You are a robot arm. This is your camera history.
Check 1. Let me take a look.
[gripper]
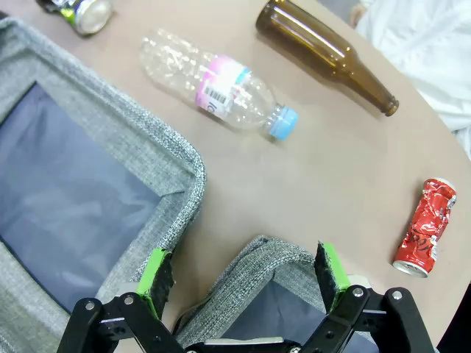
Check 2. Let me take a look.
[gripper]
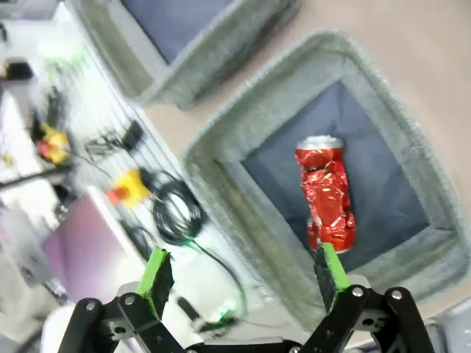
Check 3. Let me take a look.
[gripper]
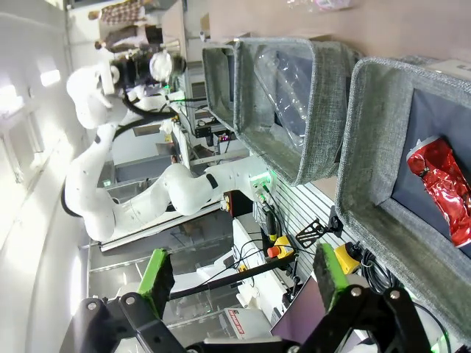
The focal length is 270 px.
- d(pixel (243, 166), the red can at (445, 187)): 81 centimeters.
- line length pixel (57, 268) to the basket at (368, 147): 298 centimeters.
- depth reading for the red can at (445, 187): 22 centimeters.
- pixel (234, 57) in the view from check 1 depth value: 28 centimeters.
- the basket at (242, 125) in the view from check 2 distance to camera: 32 centimeters.
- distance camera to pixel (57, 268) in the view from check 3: 226 centimeters.
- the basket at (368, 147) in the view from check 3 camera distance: 33 centimeters.
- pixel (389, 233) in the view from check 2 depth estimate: 28 centimeters.
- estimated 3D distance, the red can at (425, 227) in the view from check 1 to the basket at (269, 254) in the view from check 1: 23 centimeters.
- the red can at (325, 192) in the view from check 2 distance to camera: 27 centimeters.
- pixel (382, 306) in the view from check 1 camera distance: 9 centimeters.
